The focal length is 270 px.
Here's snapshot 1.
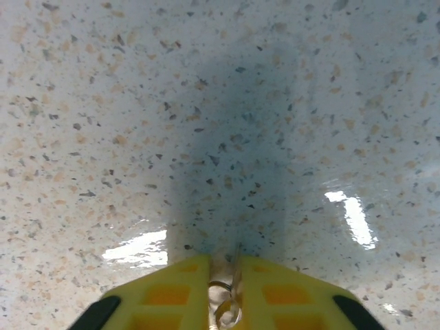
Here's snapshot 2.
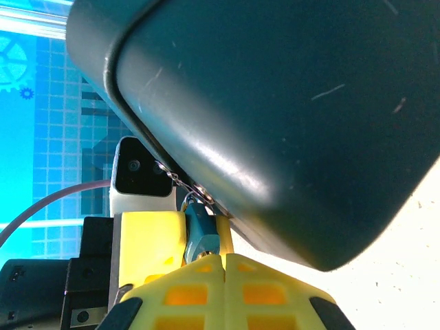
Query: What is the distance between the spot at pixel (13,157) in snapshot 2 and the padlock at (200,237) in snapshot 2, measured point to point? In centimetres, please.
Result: 75.1 centimeters
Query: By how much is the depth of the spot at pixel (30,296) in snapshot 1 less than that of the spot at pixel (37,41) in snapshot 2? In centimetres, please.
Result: 58.0 centimeters
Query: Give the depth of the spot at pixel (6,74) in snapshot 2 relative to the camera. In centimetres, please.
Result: 66.1 centimeters
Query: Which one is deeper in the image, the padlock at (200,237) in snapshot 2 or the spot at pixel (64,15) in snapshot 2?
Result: the spot at pixel (64,15) in snapshot 2
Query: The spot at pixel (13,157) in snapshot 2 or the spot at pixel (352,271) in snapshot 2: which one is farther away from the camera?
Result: the spot at pixel (13,157) in snapshot 2
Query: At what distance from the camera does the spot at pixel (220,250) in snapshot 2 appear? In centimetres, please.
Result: 11.3 centimeters
